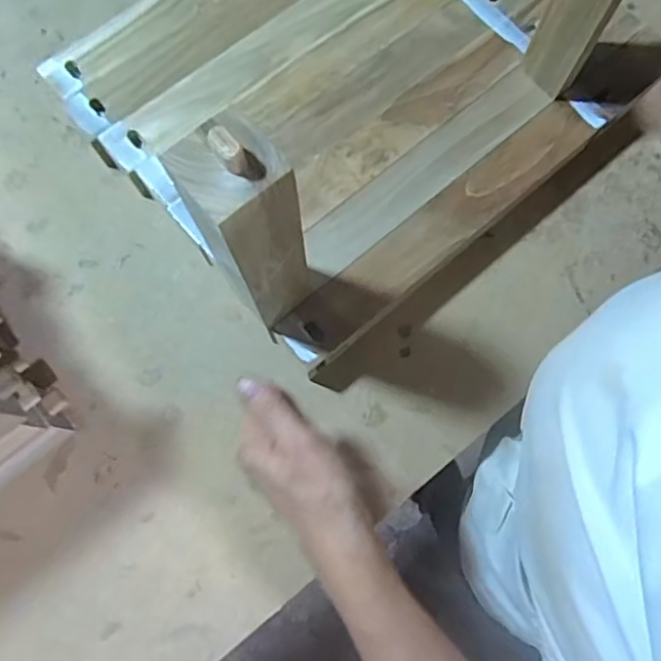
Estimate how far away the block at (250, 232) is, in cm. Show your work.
Opposite edges: (204, 123), (300, 303)
Real size ≈ 11.7 cm
Size in the image = √((300 - 204)² + (303 - 123)²) = 204 px
Focal length ≈ 600 px
Depth = focal length × real size / size in the image = 600 × 11.7 / 204 = 34.4 cm
